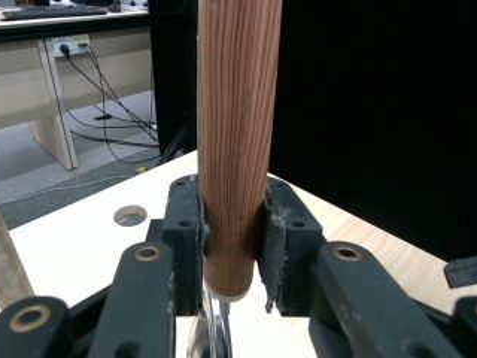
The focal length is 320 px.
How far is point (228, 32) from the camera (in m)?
0.07
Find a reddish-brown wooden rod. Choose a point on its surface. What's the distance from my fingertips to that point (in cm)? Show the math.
Where the fingertips would meet: pixel (228, 200), depth ≈ 11.4 cm
Reddish-brown wooden rod: pixel (239, 23), depth ≈ 6.7 cm
Ahead = object depth − fingertip depth = 6.7 − 11.4 = -4.7 cm
Right of the fingertips ≈ -0.2 cm
Down from the fingertips ≈ -4.0 cm
Straight-line distance = √(ahead² + right² + down²) = √((-4.7)² + (-0.2)² + (-4.0)²) = 6.2 cm
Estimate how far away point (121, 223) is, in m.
0.48
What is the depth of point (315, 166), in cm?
98.1
